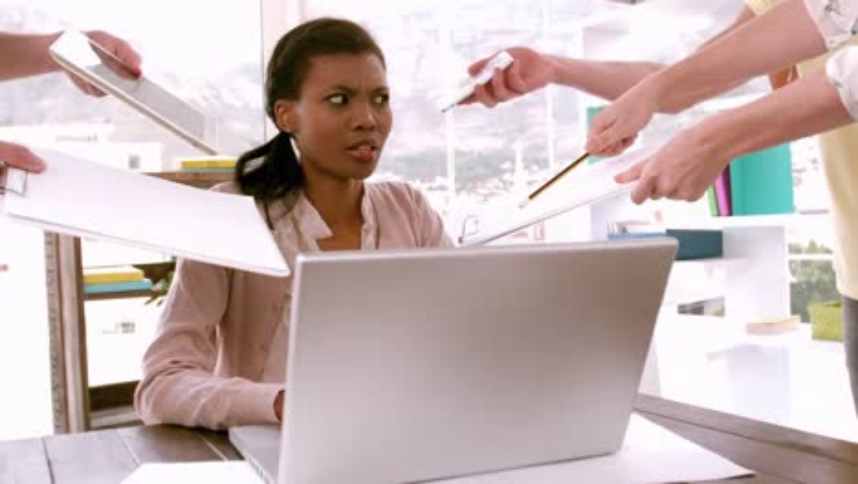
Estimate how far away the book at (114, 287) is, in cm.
287.5
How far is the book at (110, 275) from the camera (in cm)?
289.6
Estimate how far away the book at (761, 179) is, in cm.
223.8
